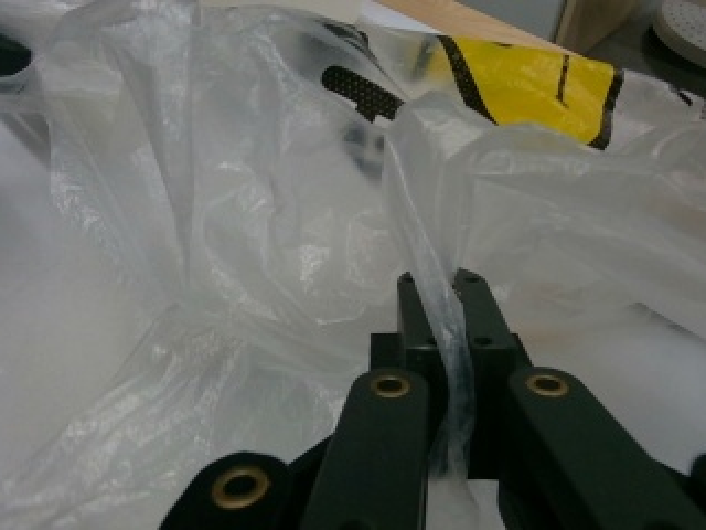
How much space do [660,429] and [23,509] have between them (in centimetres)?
26.1

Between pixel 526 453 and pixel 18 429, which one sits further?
pixel 18 429

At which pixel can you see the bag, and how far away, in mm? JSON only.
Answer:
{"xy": [442, 321], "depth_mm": 86}

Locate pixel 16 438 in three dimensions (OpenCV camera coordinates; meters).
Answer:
(-0.138, 0.071, 0.207)

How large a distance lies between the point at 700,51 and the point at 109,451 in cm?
179.8

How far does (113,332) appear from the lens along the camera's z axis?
23.7 centimetres

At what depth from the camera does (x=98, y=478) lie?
0.196 metres

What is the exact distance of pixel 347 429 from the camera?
0.200 feet

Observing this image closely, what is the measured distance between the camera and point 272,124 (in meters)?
0.187

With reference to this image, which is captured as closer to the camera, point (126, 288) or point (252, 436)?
point (252, 436)

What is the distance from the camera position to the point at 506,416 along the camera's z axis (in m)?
0.067

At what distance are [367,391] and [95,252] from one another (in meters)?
0.246

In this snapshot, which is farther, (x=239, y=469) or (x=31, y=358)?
(x=31, y=358)

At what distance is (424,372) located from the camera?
0.078m

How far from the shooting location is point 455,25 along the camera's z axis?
1.495ft

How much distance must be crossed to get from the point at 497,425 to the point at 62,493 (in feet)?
0.623

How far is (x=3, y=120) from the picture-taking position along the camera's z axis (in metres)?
0.343

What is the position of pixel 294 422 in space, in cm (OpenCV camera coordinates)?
(-2.4, 6.5, 20.1)
